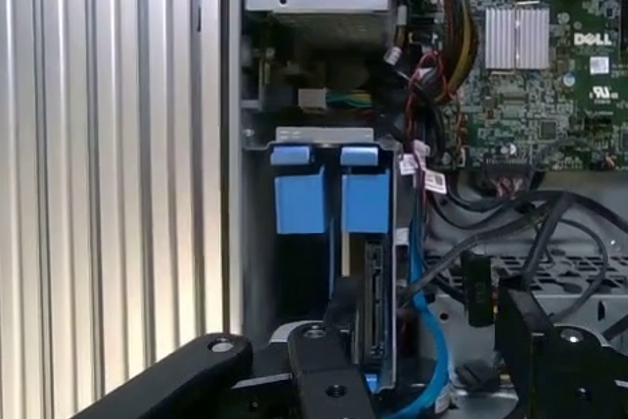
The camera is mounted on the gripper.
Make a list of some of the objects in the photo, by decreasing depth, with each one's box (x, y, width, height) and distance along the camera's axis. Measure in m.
1. black cable: [401, 209, 140, 94]; 0.364 m
2. silver heatsink: [484, 5, 66, 65]; 0.361 m
3. black cable: [551, 218, 60, 105]; 0.295 m
4. black cable: [433, 276, 32, 28]; 0.285 m
5. black cable connector: [456, 360, 44, 33]; 0.279 m

